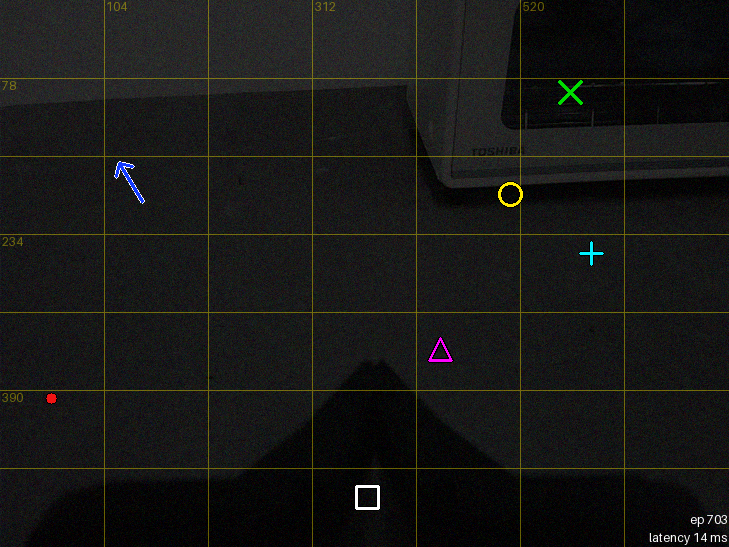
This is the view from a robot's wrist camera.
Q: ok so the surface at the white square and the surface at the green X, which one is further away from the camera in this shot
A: surface at the green X
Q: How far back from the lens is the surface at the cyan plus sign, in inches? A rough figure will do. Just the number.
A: 14
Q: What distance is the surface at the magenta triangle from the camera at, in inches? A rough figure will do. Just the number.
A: 11
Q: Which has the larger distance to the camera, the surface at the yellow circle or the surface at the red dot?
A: surface at the yellow circle
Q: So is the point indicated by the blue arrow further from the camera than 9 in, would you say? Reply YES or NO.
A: YES
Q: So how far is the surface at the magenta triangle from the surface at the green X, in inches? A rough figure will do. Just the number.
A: 8
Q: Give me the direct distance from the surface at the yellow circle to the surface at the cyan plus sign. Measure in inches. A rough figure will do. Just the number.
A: 4
